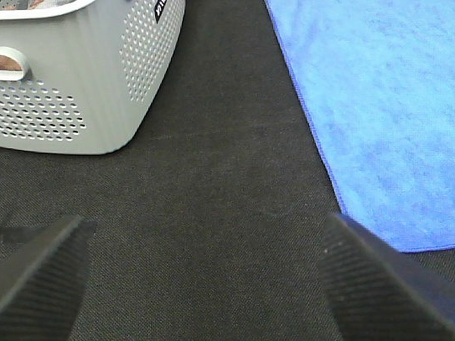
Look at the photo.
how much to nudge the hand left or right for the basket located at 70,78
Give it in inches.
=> 4.6 inches left.
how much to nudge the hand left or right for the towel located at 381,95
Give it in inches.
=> 8.6 inches right.
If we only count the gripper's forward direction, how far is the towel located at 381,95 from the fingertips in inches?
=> 15.0 inches.
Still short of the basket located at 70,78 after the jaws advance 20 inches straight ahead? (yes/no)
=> No.
